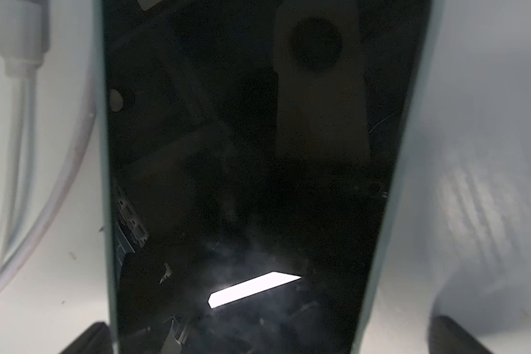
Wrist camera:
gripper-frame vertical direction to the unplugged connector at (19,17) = Up.
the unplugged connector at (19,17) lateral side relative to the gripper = Left.
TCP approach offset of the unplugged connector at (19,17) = 2.8 cm.
